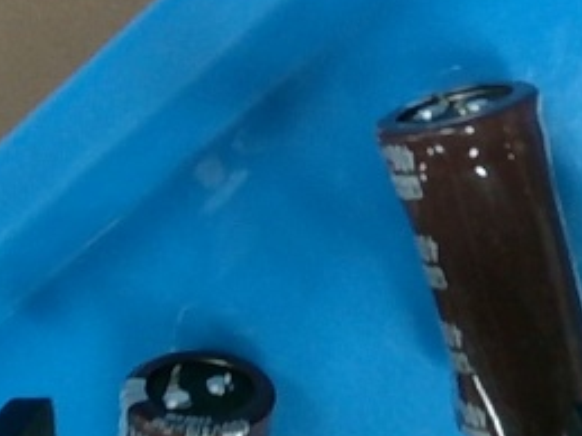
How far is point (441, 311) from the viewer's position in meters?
0.153

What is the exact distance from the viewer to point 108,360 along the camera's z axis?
0.200 metres

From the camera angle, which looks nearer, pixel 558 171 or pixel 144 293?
pixel 558 171

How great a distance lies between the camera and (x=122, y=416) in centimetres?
17.6

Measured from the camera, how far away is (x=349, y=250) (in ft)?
0.591

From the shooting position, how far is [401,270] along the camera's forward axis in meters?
0.180

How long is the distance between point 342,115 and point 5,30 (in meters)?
0.073

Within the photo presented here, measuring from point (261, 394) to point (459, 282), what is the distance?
55mm

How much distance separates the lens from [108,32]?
17.8cm

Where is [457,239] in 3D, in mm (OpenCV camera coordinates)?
(28, 3, 145)

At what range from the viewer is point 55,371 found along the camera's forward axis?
20.4 centimetres

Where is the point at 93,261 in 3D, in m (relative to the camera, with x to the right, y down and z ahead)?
(-0.042, 0.009, 0.192)

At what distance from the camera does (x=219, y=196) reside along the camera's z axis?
7.14 inches

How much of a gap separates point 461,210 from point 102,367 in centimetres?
9.7

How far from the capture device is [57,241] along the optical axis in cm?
17.7

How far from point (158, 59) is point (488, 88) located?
0.059 meters

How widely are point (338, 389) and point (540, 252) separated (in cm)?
6.4

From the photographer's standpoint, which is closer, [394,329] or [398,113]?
[398,113]

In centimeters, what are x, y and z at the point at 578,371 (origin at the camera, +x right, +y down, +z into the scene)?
(5.0, 2.7, 15.2)

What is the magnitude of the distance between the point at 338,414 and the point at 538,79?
8.4 centimetres
